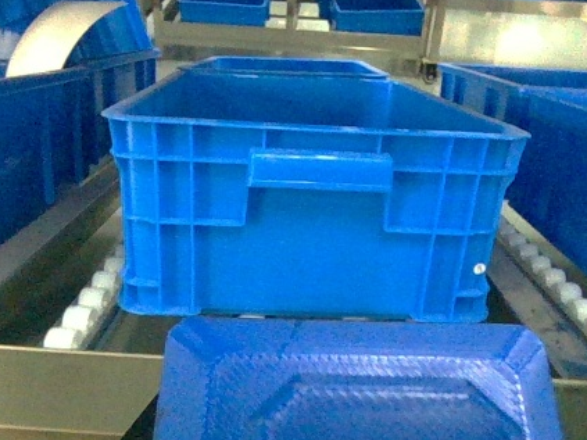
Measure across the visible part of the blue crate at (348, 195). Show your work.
Actual span ~ 28.9 cm
Edge pixels: (123, 190), (502, 200)
Span in pixels = sqrt((502 - 123)**2 + (200 - 190)**2) = 379 px
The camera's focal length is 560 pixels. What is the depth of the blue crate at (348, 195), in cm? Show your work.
Depth = focal length * actual span / span in pixels = 560 * 28.9 / 379 = 42.7 cm
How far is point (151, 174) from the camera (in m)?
0.410
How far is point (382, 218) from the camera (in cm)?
42.9
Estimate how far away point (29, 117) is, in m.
0.616
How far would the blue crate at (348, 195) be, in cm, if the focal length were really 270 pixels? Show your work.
Depth = focal length * actual span / span in pixels = 270 * 28.9 / 379 = 20.6 cm
